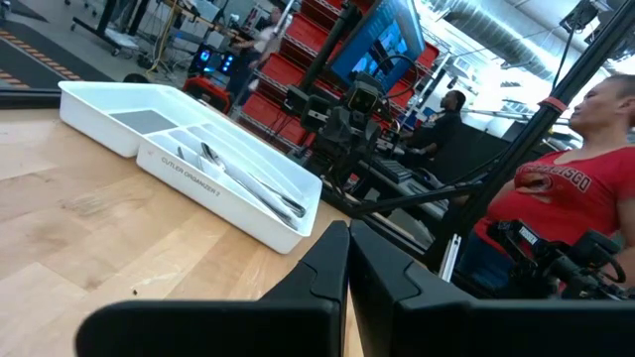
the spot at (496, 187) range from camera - 74 centimeters
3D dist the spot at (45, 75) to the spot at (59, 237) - 272 centimeters
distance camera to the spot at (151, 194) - 40 centimeters
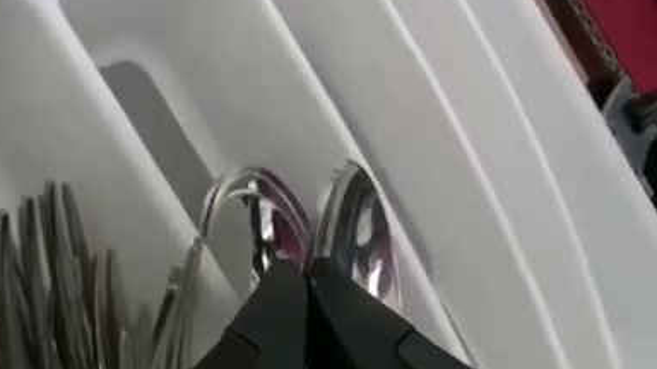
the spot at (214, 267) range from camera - 10 centimeters
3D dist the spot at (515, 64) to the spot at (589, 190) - 7 centimeters
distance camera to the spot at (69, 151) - 10 centimeters
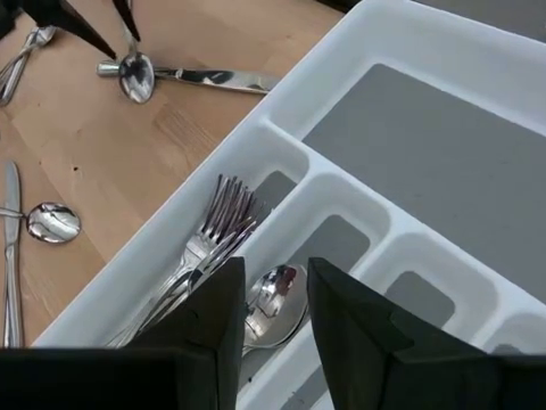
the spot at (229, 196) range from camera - 25 centimeters
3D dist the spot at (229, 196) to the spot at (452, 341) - 20 centimeters
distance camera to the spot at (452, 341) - 6 centimeters
